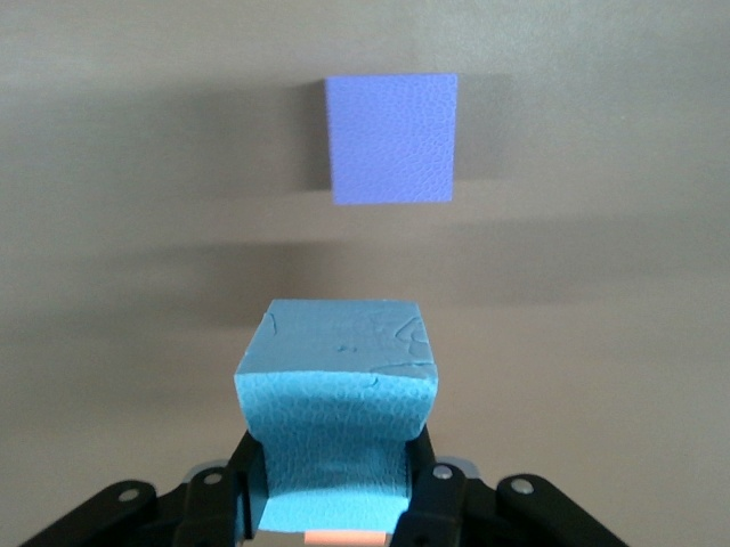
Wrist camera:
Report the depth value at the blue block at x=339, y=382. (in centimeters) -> Approximately 12.4 cm.
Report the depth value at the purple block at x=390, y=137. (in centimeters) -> Approximately 20.9 cm.
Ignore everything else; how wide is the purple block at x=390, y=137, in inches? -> Best guess: 2.3 in.
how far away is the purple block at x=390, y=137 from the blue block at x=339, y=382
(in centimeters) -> Around 12.9 cm.
